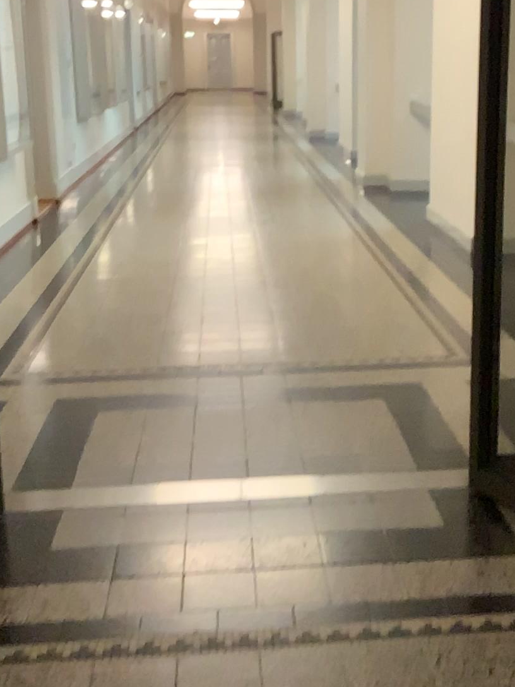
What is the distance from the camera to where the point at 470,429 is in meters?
3.36

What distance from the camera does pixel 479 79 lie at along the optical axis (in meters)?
3.06

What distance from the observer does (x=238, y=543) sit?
3.12m

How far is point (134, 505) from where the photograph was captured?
11.2 feet

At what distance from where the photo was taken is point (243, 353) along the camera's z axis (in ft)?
16.2

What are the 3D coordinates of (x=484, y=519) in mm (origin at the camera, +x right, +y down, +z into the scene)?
(711, 551, 3187)

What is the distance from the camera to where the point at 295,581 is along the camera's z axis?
9.47 feet

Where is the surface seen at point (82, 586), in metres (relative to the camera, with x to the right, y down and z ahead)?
(-0.48, 0.67, 2.91)

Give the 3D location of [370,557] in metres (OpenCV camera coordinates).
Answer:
(0.33, 0.62, 3.00)

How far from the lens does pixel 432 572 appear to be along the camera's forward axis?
9.55 feet

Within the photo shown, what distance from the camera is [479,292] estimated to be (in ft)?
10.6

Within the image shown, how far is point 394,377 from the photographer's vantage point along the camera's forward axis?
15.1ft
